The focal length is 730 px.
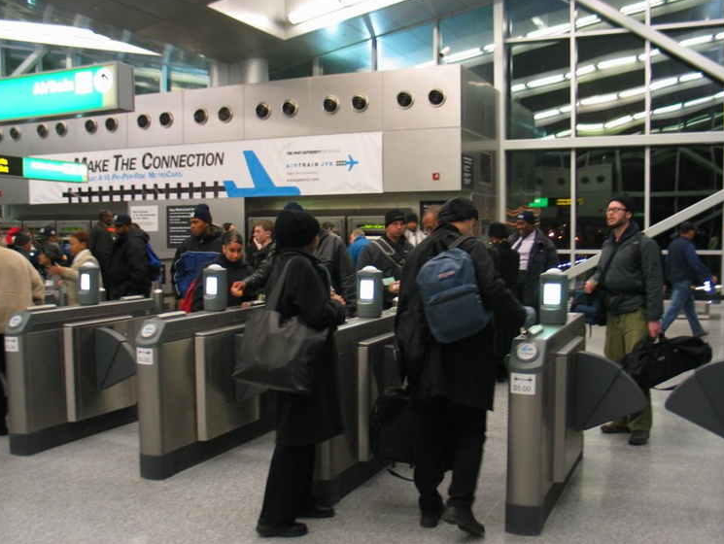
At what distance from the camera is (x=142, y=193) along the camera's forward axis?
13231 mm

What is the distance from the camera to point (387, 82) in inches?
448

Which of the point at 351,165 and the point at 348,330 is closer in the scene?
the point at 348,330

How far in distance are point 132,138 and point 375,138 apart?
4915mm

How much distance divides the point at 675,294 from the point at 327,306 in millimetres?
6934

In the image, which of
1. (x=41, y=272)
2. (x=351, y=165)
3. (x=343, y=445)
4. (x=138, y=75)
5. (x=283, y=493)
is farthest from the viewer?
(x=138, y=75)

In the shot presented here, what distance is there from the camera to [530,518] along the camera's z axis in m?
3.40

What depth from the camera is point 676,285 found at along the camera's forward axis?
29.8 feet

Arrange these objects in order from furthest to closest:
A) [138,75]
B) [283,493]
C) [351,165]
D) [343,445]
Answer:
1. [138,75]
2. [351,165]
3. [343,445]
4. [283,493]

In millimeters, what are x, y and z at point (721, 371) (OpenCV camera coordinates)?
(1705, 472, 3464)

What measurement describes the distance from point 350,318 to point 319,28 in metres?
8.33

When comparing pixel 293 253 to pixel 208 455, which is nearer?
pixel 293 253

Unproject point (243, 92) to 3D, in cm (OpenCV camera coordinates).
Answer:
(-202, -305, 1239)

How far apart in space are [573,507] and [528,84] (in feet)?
34.5

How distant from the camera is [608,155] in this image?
12916 millimetres

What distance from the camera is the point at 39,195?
46.9ft

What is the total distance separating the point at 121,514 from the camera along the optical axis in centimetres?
370

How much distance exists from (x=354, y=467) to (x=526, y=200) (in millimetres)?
9679

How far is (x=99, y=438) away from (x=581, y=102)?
418 inches

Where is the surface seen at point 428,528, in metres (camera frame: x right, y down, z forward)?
(0.32, 1.24, 3.52)

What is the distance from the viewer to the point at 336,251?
18.2 ft

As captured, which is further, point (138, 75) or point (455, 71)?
point (138, 75)

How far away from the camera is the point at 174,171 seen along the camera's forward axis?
12.9m
